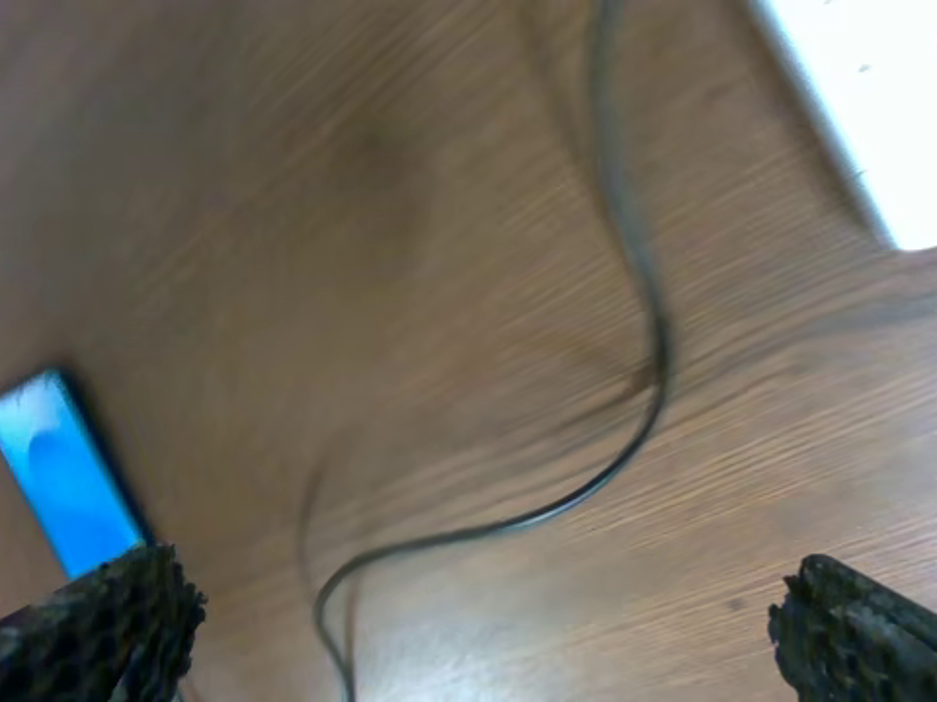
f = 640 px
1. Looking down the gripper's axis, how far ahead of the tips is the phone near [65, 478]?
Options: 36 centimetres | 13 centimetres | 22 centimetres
22 centimetres
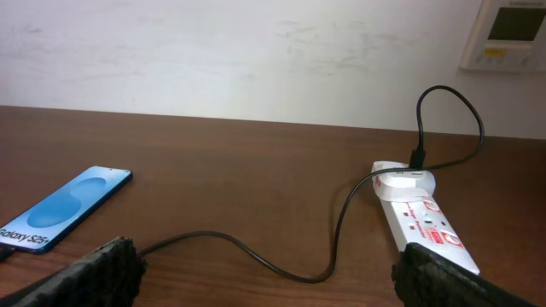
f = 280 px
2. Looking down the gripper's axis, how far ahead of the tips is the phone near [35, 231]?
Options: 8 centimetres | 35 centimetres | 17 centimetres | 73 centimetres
17 centimetres
